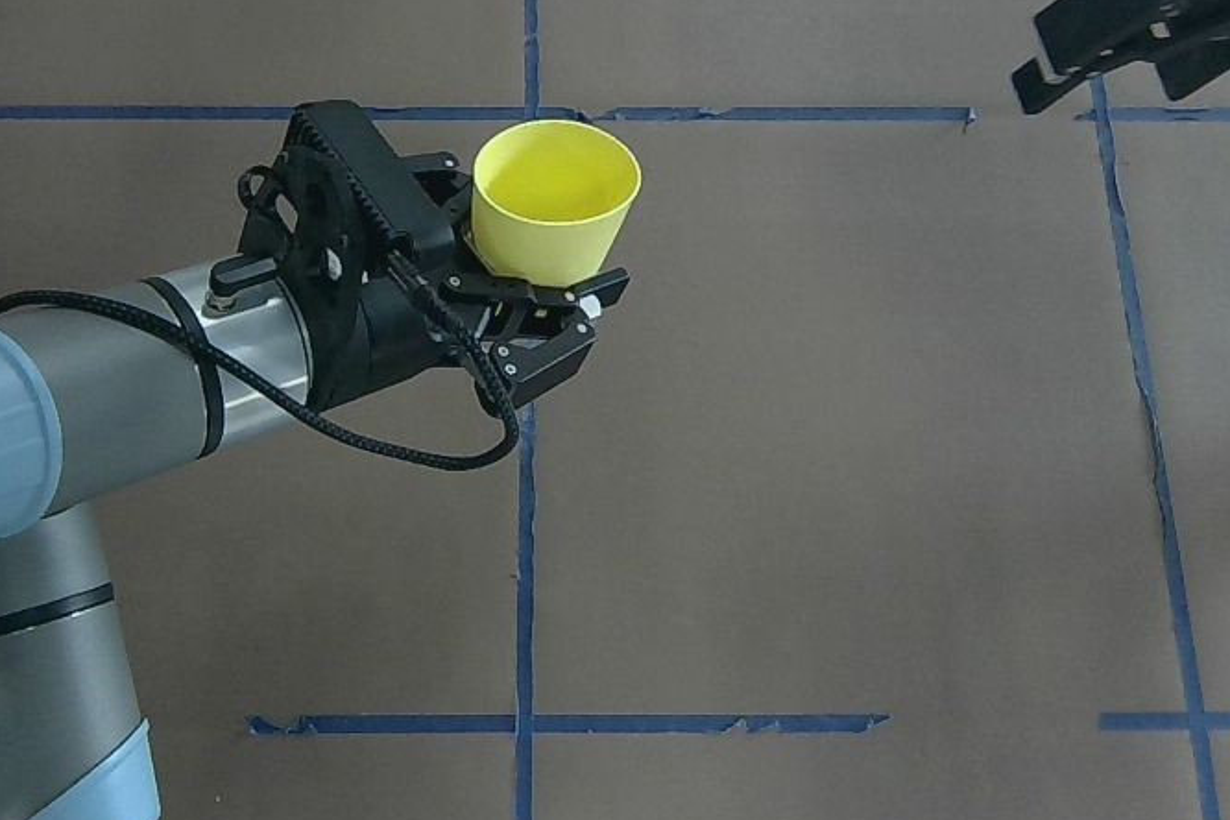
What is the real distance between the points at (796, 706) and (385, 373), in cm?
36.8
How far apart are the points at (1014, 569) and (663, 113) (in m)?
0.373
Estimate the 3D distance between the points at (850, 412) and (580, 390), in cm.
17.3
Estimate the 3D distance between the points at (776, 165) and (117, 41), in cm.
47.2
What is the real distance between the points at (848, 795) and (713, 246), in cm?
34.5
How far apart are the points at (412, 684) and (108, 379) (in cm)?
36.8
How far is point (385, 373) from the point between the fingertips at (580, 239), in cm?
14.6
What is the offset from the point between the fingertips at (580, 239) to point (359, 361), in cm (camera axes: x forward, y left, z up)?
-11.9, 9.4, -5.3
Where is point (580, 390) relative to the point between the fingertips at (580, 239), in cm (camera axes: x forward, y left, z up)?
17.4, -0.3, -9.3
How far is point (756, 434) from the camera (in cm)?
82.0
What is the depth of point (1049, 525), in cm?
79.7
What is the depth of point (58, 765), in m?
0.520
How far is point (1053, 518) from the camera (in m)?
0.799
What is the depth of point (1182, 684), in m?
0.765
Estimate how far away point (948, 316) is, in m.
0.852
